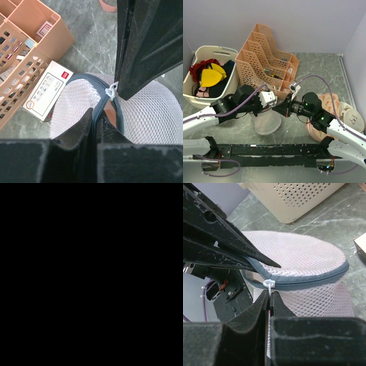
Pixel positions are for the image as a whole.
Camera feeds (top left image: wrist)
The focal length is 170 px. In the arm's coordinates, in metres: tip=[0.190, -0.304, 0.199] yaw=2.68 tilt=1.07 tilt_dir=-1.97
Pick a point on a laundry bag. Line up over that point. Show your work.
Laundry bag: pixel (152, 114)
Where the gripper would land: (112, 117)
Gap right in the picture ≈ 0.055 m
Gap up in the picture ≈ -0.001 m
Picture right, in the arm's axes = (cos(yaw), sin(yaw)) = (cos(2.68), sin(2.68)) = (-0.895, 0.445)
Picture up, in the arm's axes = (-sin(yaw), cos(yaw)) = (-0.445, -0.895)
Move = gap right × picture right + gap up × picture up = 0.055 × (-0.895, 0.445) + (-0.001) × (-0.445, -0.895) = (-0.049, 0.025) m
New position = tip + move = (0.190, -0.304) + (-0.049, 0.025) = (0.141, -0.279) m
Distance to move = √((-0.049)² + 0.025²) = 0.055 m
Lined up before moving (within 0.02 m)? 0.055 ≥ 0.02, so no
